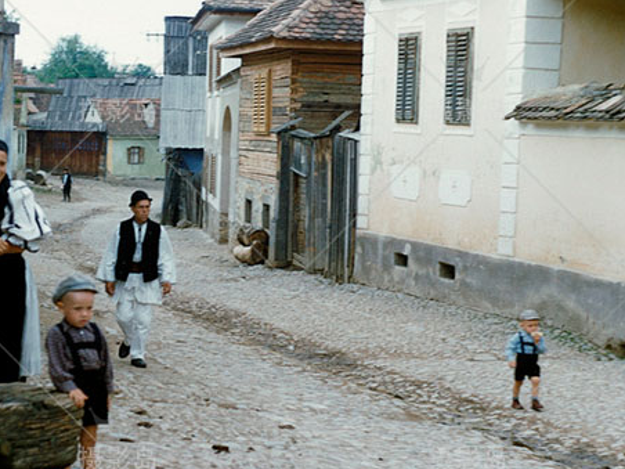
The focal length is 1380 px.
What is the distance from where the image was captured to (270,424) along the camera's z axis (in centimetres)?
935

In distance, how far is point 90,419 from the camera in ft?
20.1

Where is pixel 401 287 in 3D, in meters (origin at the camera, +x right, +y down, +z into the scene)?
(1.27, 0.75, 19.85)

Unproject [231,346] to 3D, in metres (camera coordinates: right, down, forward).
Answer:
(-0.83, 1.15, 14.11)

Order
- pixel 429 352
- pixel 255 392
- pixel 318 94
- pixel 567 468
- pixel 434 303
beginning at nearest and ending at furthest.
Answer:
pixel 567 468 < pixel 255 392 < pixel 429 352 < pixel 434 303 < pixel 318 94

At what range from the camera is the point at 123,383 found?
10.3 metres

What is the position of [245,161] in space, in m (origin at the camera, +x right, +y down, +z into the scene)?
(-1.42, -1.55, 29.11)

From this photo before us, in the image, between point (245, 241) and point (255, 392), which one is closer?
point (255, 392)

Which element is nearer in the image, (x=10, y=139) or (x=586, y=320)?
(x=10, y=139)

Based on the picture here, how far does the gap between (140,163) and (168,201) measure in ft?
101

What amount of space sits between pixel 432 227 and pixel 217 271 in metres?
6.03

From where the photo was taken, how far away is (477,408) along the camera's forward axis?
35.8 ft

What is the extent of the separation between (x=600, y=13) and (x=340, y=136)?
6.34 m

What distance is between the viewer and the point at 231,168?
3265 centimetres

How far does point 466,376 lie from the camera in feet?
40.9

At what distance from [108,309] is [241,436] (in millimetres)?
8927

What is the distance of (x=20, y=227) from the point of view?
7101 millimetres

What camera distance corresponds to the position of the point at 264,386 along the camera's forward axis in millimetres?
11285

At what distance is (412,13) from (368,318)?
17.4 feet

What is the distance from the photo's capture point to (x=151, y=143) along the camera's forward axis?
71.9 meters

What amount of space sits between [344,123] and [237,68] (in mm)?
8354

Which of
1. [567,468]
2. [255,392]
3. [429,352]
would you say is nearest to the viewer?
[567,468]

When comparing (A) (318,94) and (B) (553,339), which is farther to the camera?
(A) (318,94)
